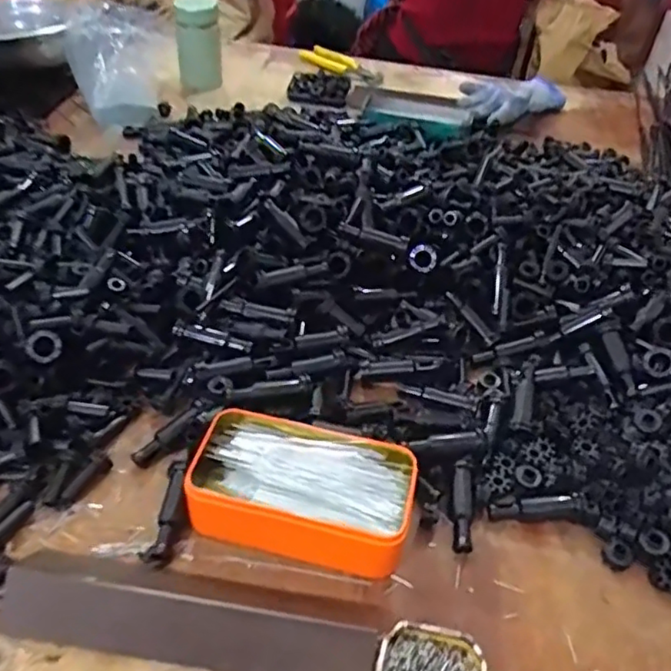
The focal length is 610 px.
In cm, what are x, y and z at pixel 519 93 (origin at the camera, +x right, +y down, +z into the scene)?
(26.9, -35.5, 90.5)

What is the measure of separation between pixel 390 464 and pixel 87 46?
2.405 feet

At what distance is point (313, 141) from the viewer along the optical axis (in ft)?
2.19

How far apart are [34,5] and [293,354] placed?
2.554 feet

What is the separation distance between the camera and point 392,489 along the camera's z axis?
0.41m

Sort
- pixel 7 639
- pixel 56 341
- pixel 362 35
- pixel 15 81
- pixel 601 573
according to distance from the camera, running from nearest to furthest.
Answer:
1. pixel 7 639
2. pixel 601 573
3. pixel 56 341
4. pixel 15 81
5. pixel 362 35

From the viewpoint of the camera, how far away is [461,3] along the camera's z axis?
1.57 meters

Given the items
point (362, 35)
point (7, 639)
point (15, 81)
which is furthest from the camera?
point (362, 35)

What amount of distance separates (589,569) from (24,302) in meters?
0.46

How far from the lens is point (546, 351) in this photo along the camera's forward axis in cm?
53.6

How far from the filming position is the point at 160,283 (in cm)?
53.8

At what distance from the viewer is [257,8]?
6.986ft

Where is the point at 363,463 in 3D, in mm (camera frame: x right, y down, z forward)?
(19, 89, 423)

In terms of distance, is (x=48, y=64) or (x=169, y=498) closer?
(x=169, y=498)

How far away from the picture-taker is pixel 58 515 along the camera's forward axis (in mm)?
415

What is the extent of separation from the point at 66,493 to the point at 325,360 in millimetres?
215

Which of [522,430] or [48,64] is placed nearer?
[522,430]

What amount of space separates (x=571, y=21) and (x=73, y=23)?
1151 mm

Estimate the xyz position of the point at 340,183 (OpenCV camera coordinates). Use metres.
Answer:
(0.005, -0.152, 0.616)

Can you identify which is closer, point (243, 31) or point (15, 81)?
point (15, 81)

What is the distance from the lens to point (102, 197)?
0.63 meters

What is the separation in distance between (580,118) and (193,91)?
598mm

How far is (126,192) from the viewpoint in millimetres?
648
